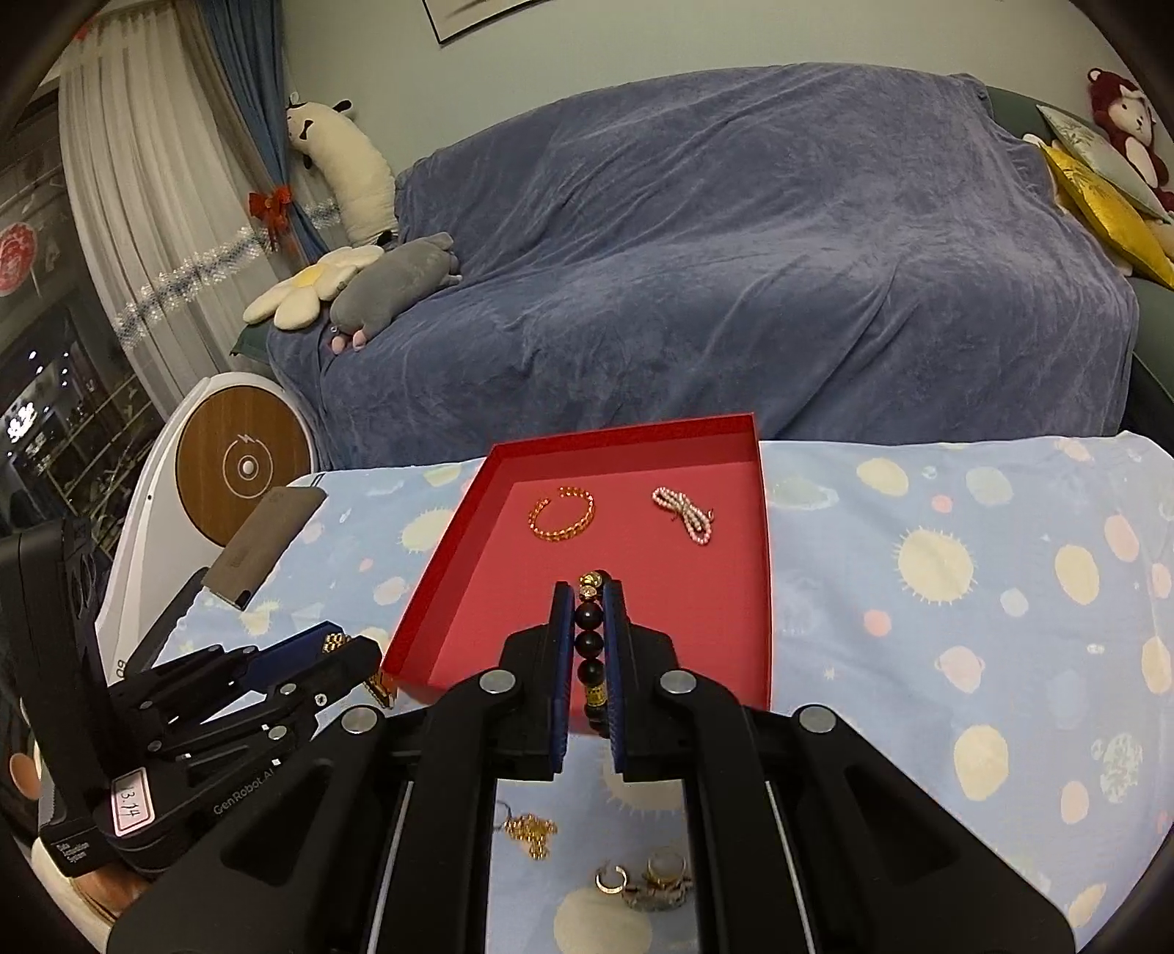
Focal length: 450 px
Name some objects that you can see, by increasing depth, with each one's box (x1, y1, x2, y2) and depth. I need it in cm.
gold chain jewelry: [495, 801, 558, 860], 19.8 cm
white pearl bracelet: [652, 487, 714, 546], 32.5 cm
red box: [382, 415, 773, 709], 36.1 cm
gray plush toy: [330, 233, 461, 354], 112.2 cm
white plush toy: [287, 98, 397, 246], 135.9 cm

